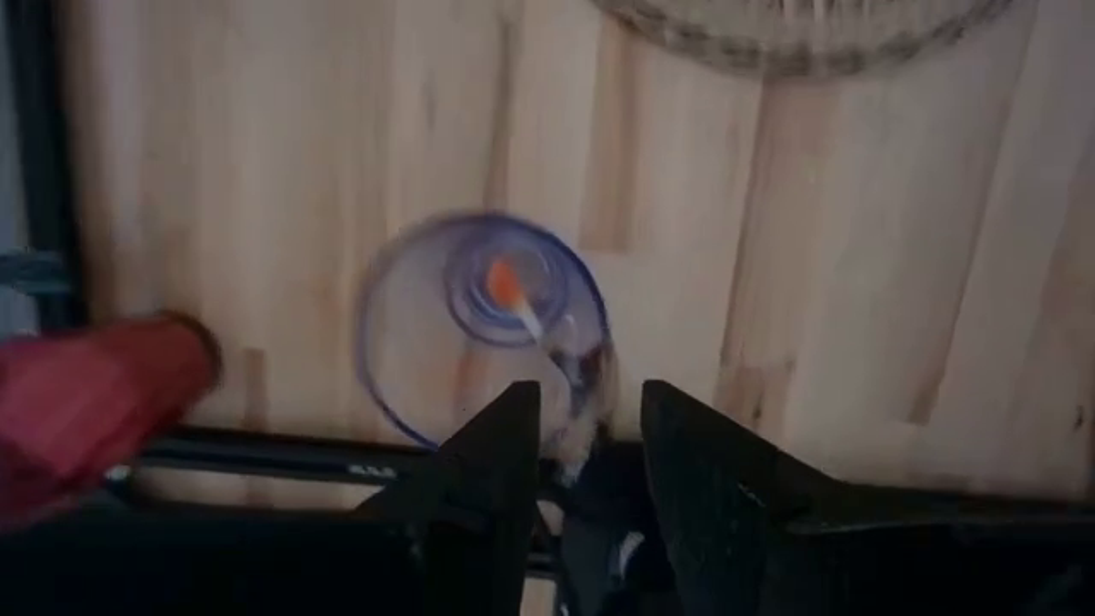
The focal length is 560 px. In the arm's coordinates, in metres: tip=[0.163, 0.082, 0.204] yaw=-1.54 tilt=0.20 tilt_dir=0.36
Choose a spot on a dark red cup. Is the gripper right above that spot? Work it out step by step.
Dark red cup: pixel (86, 411)
Spot straight below the gripper: (594, 286)
Error right in the image ≈ -0.223 m
Error up in the image ≈ -0.045 m
Image right, in the arm's axes = (cos(yaw), sin(yaw)) = (cos(-1.54), sin(-1.54)) = (0.031, -1.000)
Image up, in the arm's axes = (-sin(yaw), cos(yaw)) = (1.000, 0.031)
Move = error right * image right + error up * image up = -0.223 * (0.031, -1.000) + (-0.045) * (1.000, 0.031) = (-0.052, 0.222) m
New position = tip + move = (0.163, 0.082) + (-0.052, 0.222) = (0.111, 0.304) m
Length of the move = sqrt((-0.052)^2 + 0.222^2) = 0.228 m
Lined up (within 0.02 m)? 0.228 >= 0.02, so no
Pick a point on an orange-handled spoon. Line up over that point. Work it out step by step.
Orange-handled spoon: pixel (505, 281)
Spot straight below the gripper: (594, 286)
Error right in the image ≈ -0.052 m
Error up in the image ≈ 0.003 m
Image right, in the arm's axes = (cos(yaw), sin(yaw)) = (cos(-1.54), sin(-1.54)) = (0.031, -1.000)
Image up, in the arm's axes = (-sin(yaw), cos(yaw)) = (1.000, 0.031)
Move = error right * image right + error up * image up = -0.052 * (0.031, -1.000) + 0.003 * (1.000, 0.031) = (0.001, 0.052) m
New position = tip + move = (0.163, 0.082) + (0.001, 0.052) = (0.164, 0.134) m
Length of the move = sqrt(0.001^2 + 0.052^2) = 0.052 m
Lined up already (within 0.02 m)? 0.052 >= 0.02, so no
